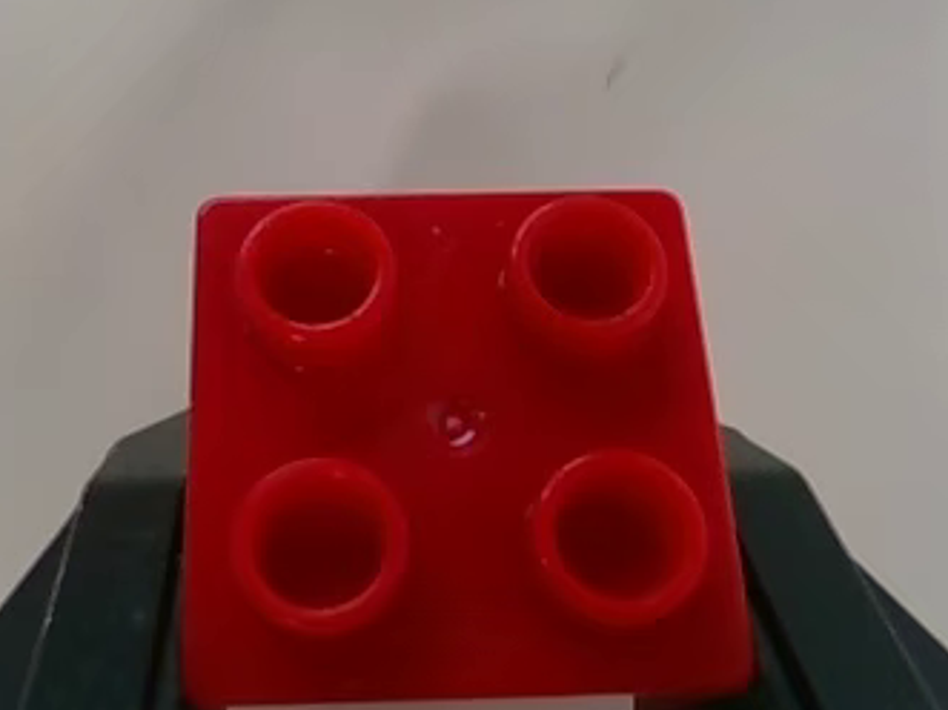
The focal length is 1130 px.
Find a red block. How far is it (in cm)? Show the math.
Position in the image: (459, 493)
Endpoints: (189, 454), (718, 442)
Apparent span = √((718 - 189)² + (454 - 442)²) = 529 px
Actual span ≈ 3.3 cm
Depth = focal length · actual span / apparent span = 1130 · 3.3 / 529 = 7.0 cm
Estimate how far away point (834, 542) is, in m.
0.071
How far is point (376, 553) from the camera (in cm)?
6.6
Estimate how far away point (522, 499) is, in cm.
6.8
